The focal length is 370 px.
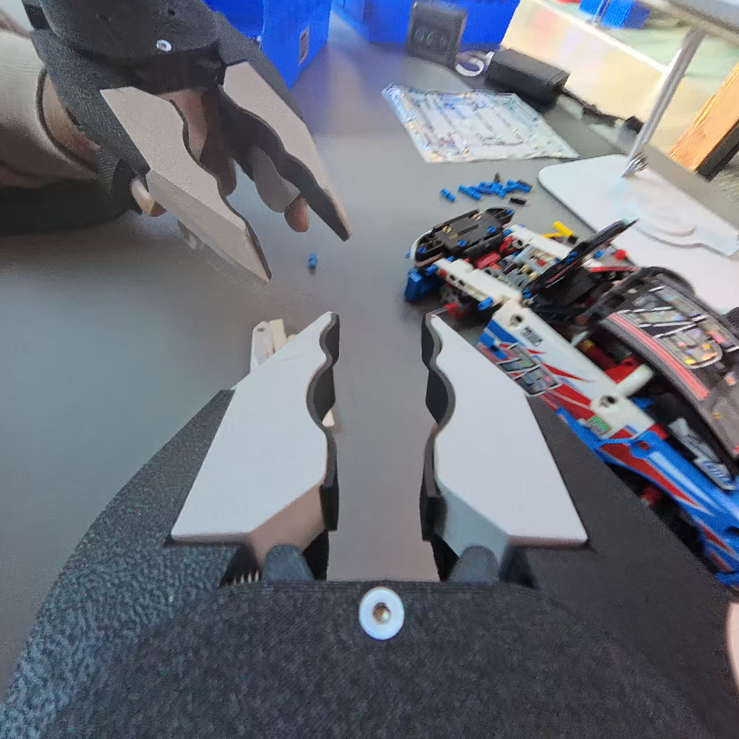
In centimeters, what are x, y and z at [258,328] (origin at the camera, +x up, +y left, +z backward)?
(2.7, 6.9, -23.7)

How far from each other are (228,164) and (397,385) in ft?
0.57

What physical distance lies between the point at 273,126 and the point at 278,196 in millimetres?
41

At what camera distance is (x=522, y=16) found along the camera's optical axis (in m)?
3.28

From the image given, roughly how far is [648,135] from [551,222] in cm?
15.1

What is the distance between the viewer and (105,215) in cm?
27.5

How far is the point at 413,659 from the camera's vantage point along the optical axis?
47mm

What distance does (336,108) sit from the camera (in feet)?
1.36

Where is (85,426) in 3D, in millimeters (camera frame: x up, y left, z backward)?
(-28, 145, -200)

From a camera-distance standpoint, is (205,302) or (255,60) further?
(205,302)

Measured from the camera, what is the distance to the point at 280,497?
70 mm

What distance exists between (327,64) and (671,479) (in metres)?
0.58

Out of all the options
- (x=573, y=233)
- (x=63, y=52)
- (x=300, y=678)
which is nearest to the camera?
(x=300, y=678)

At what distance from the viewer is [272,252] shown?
0.28 m

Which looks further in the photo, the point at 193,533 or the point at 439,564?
the point at 439,564

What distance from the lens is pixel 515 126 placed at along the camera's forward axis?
0.45 m

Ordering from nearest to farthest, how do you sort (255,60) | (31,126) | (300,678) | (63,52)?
(300,678), (63,52), (255,60), (31,126)

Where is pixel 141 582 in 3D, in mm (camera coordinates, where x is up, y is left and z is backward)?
(-32, 34, -59)

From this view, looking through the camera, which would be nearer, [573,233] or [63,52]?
[63,52]

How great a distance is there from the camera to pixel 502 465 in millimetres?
75

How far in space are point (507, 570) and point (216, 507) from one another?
2.07 inches

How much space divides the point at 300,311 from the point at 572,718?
238 millimetres

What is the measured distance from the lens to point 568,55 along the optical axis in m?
2.78
